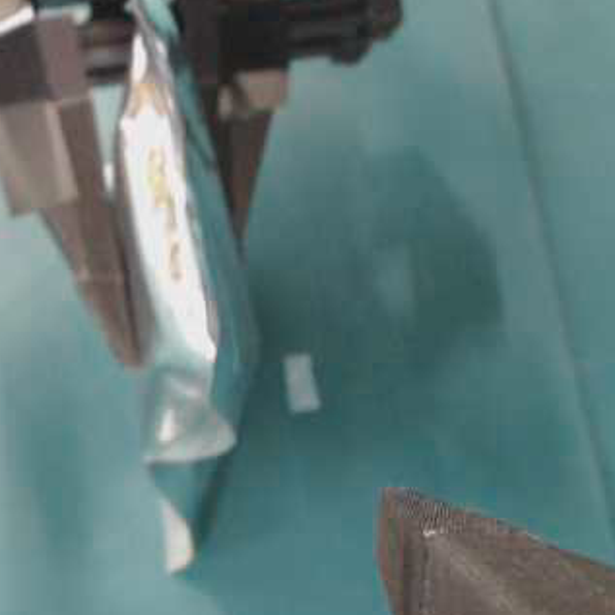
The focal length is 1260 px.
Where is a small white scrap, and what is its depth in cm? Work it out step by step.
Location: (299, 377)
Edge pixels: (298, 354), (305, 412)
Apparent span = sqrt((305 - 298)^2 + (412 - 354)^2) = 58 px
Physical span: about 1.9 cm
Depth = focal length * physical span / apparent span = 1260 * 1.9 / 58 = 41.3 cm
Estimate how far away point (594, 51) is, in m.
0.434
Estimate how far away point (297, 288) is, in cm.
40.8
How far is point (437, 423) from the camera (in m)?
0.394
